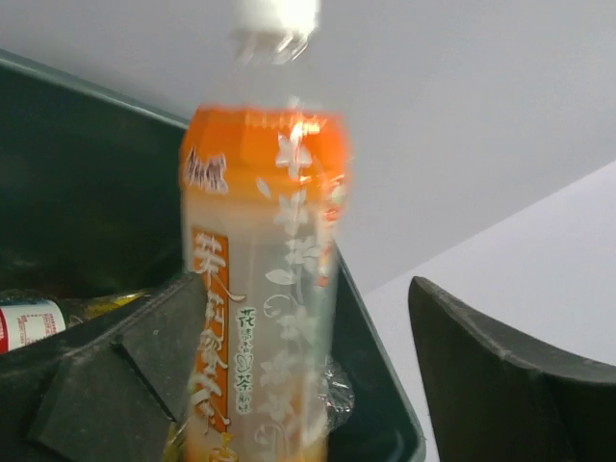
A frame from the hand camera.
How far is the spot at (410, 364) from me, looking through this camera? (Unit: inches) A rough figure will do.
Approximately 32 inches
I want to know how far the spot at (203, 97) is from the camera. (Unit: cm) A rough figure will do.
Approximately 29 centimeters
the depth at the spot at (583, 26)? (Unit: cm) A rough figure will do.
Approximately 36 centimeters
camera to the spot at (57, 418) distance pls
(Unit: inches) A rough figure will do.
Approximately 3 inches
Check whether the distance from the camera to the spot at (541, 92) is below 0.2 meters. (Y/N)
N
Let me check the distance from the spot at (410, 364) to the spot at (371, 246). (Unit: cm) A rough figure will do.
Approximately 30 centimeters
